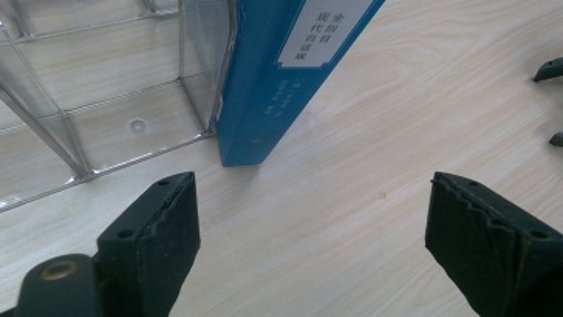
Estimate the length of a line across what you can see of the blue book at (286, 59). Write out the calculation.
True size ≈ 3.9 cm
Edge pixels: (237, 22), (319, 84)
Size in pixels = √((319 − 237)² + (84 − 22)²) = 103 px
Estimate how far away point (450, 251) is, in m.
0.088
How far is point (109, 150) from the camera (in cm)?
20.8
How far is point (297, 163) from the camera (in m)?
0.244
